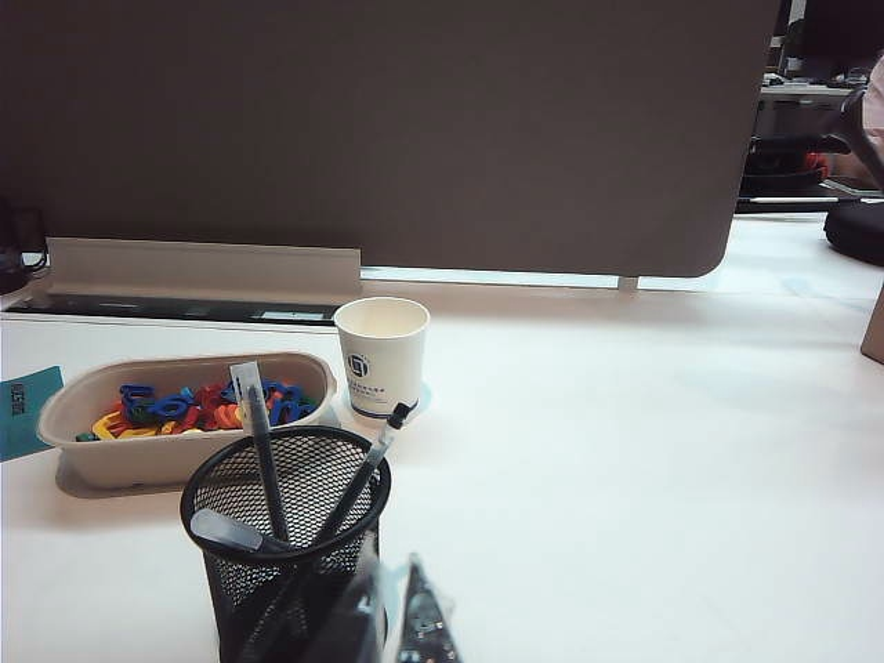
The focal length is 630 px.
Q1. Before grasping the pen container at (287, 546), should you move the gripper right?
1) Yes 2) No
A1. 2)

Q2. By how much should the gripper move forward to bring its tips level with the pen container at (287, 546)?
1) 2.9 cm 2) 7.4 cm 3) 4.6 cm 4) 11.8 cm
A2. 4)

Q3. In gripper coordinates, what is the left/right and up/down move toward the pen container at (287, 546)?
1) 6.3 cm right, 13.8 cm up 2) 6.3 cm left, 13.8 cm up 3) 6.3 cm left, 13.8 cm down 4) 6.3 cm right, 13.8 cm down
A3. 3)

